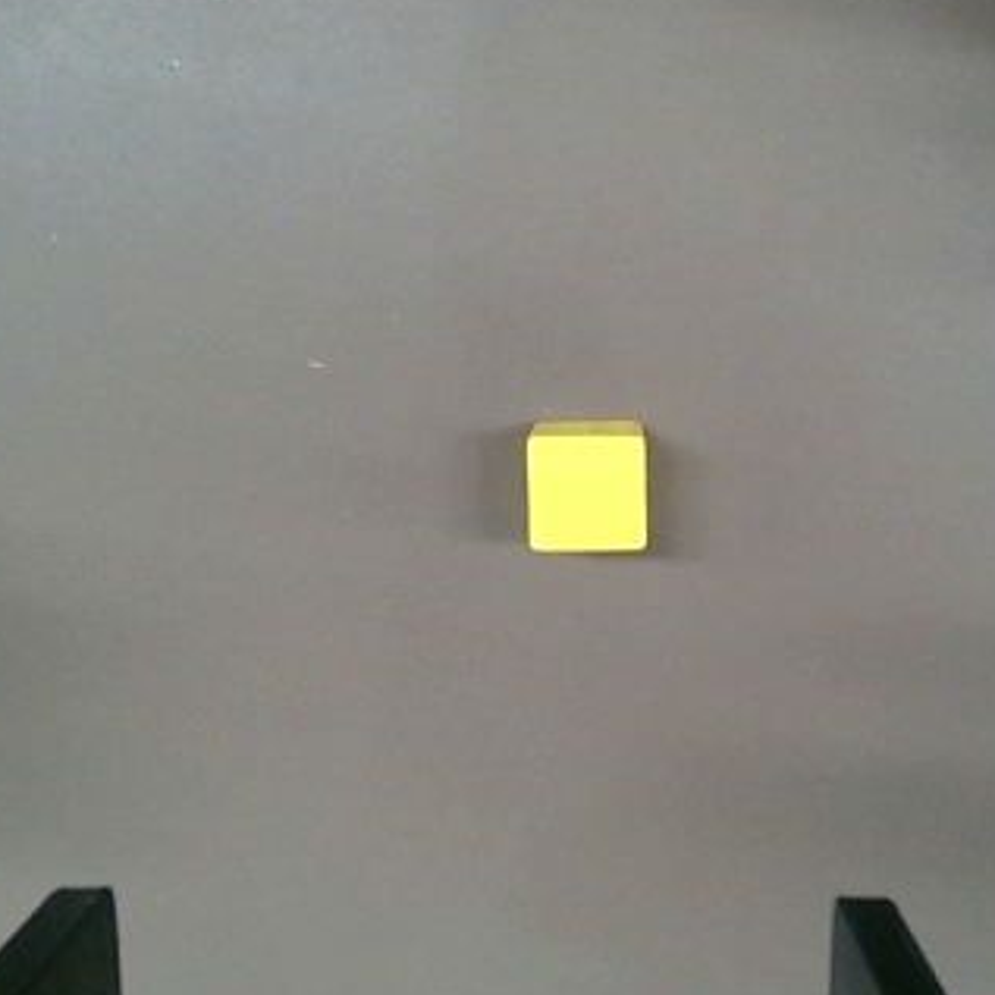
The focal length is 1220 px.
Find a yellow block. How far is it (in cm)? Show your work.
Pixel: (582, 466)
Opposite edges: (588, 422), (588, 550)
Apparent span = 550 − 422 = 128 px
True span ≈ 5.5 cm
Depth = focal length × true span / apparent span = 1220 × 5.5 / 128 = 52.4 cm
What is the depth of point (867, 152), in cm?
53.2
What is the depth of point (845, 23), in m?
0.523
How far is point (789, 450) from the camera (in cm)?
55.7
